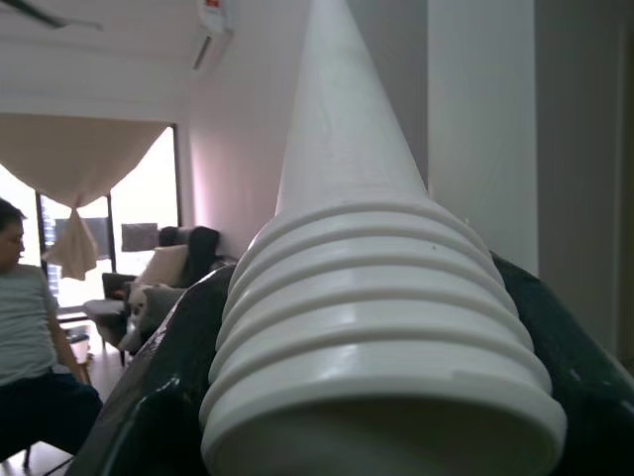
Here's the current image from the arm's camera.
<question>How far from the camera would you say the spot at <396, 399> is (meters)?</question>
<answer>0.056 meters</answer>
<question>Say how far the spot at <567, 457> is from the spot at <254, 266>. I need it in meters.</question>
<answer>0.057 meters</answer>
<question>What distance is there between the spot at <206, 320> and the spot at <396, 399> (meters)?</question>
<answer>0.032 meters</answer>
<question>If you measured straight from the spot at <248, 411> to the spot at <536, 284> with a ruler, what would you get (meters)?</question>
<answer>0.052 meters</answer>
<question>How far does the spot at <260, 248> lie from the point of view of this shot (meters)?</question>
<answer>0.064 meters</answer>
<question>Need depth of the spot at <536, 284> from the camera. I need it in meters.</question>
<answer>0.070 meters</answer>
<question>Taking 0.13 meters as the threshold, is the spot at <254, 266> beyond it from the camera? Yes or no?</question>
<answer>no</answer>
